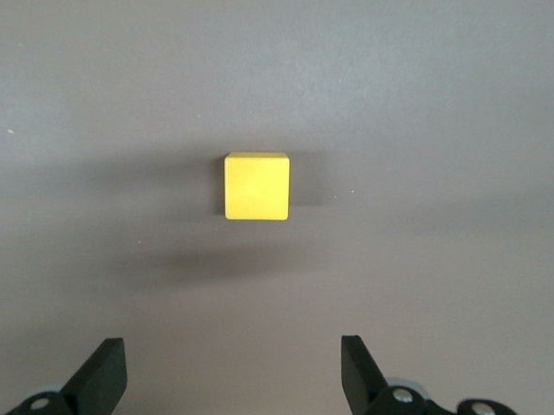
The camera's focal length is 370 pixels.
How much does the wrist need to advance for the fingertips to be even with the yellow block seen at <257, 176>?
about 14.7 centimeters
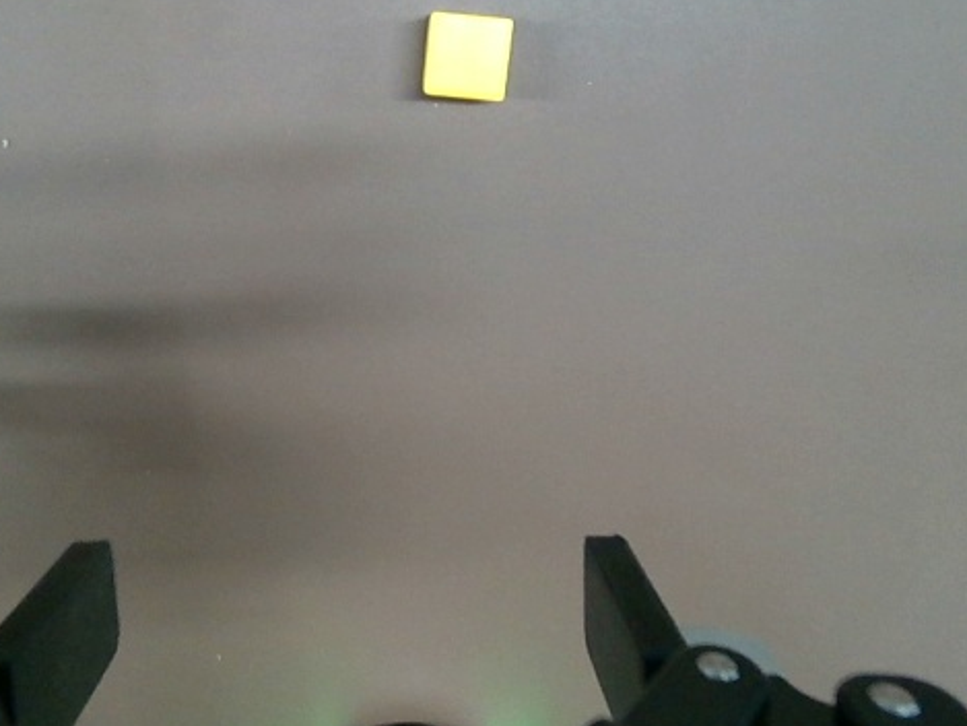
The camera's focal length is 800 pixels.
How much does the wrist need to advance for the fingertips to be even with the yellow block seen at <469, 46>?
about 35.4 centimeters
